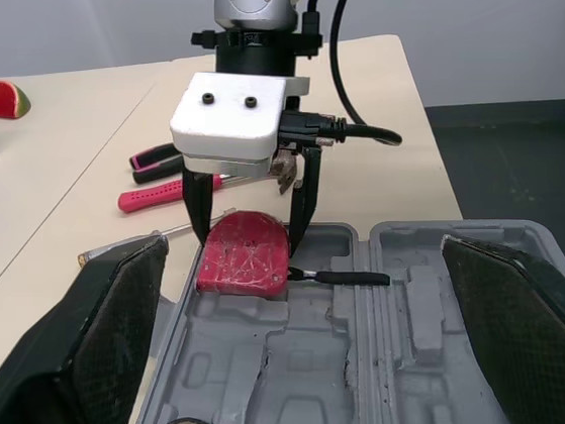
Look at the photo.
The z-distance from the camera to the pliers at <154, 159> is 432 millimeters.
The camera is separated from the spot at pixel <4, 291> by 323 millimeters.
The distance from the camera to the spot at pixel <263, 18> is 203 millimeters.
Relative to the camera, the spot at pixel <147, 160> sits at a depth of 429 millimeters.
Going straight from the pliers at <154, 159> to the spot at pixel <450, 337> covers 338 millimeters.
